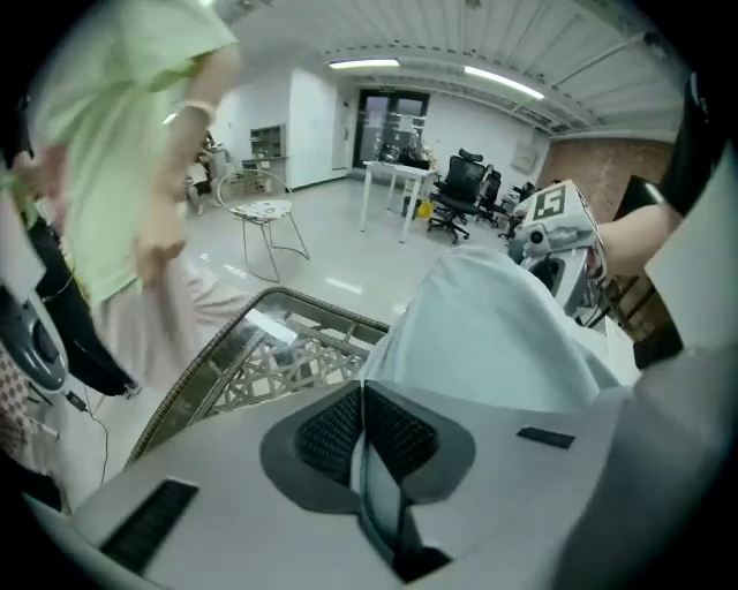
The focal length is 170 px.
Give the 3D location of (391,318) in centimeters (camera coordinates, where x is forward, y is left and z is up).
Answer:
(113.6, -17.7, -15.8)

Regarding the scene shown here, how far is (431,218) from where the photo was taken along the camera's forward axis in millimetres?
2478

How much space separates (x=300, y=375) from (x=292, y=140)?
383.6cm

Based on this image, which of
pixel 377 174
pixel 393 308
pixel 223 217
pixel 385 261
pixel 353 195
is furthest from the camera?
pixel 377 174

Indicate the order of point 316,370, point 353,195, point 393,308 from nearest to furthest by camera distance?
point 316,370 → point 393,308 → point 353,195

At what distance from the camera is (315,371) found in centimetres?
22.0

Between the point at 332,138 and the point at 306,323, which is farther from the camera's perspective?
the point at 332,138

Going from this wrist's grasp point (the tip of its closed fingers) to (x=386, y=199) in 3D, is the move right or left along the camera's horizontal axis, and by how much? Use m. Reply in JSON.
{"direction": "right", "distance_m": 0.432}

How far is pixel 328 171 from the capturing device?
3680mm

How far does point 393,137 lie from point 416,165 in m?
3.23

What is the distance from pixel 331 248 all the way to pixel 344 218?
2.723 ft

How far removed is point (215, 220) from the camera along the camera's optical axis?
194.0 cm

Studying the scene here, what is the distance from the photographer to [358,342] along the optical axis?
0.27 metres

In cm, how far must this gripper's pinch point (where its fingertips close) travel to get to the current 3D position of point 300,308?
20.7

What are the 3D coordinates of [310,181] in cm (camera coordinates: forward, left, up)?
(332.8, 117.9, 249.0)

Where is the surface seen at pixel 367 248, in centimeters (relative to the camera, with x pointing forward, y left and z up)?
(173.3, -2.6, 47.4)

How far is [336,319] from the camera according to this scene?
0.27 m

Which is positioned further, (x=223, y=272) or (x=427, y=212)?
(x=427, y=212)

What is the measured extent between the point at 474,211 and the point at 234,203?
12.319 ft

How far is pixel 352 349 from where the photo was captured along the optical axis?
0.25 meters

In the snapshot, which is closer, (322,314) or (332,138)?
(322,314)

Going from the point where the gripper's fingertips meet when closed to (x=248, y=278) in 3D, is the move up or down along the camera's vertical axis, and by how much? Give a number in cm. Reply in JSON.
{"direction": "up", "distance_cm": 18.5}

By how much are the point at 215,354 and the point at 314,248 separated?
1.55m

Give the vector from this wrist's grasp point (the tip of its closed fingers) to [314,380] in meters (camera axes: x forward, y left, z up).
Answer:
(0.102, 0.075, -0.061)

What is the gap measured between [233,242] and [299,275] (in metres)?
1.02

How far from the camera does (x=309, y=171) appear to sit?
10.332 ft

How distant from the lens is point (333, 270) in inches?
55.66
